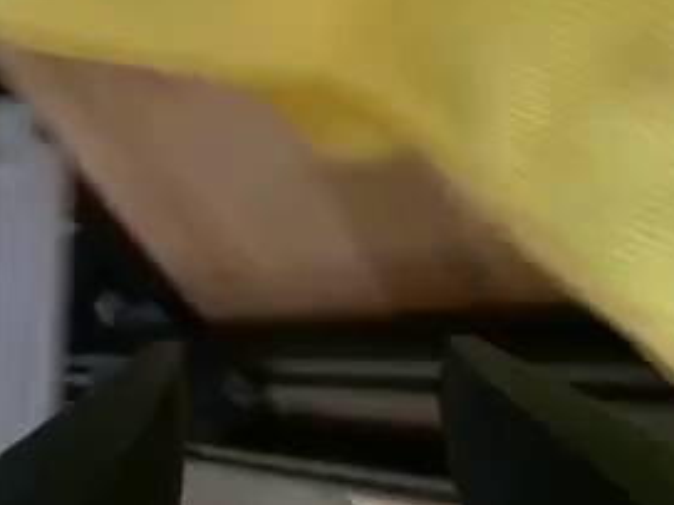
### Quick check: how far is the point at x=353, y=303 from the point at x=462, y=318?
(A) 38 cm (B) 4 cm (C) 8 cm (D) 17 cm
(B) 4 cm

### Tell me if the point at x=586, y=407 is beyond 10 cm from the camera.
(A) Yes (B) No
(B) No

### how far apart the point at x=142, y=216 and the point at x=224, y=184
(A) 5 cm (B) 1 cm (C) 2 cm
(A) 5 cm

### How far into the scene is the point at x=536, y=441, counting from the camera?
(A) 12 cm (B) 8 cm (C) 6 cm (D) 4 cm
(B) 8 cm

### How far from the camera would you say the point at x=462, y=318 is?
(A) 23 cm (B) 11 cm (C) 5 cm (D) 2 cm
(A) 23 cm

